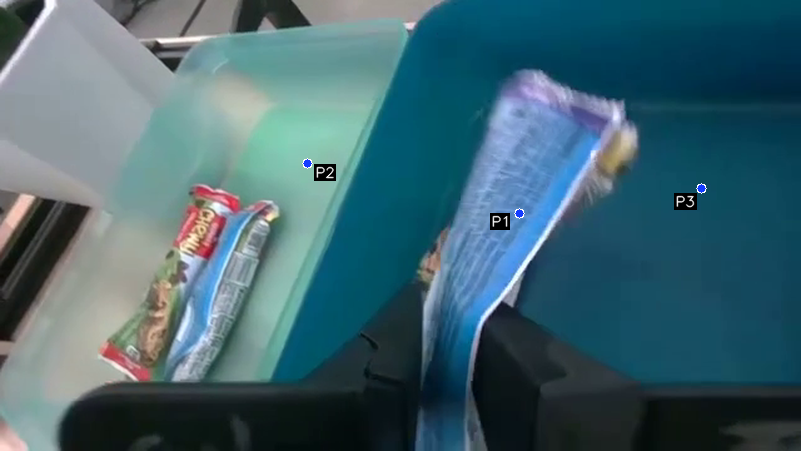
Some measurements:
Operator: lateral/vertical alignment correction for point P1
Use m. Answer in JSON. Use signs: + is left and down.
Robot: {"left_m": -0.013, "down_m": -0.029}
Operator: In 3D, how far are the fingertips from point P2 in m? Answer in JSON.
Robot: {"value_m": 0.202}
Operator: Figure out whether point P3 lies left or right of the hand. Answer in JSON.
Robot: {"value": "right"}
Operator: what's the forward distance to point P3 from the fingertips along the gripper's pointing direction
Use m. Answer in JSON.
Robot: {"value_m": 0.068}
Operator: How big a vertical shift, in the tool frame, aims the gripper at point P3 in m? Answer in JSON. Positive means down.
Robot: {"down_m": -0.012}
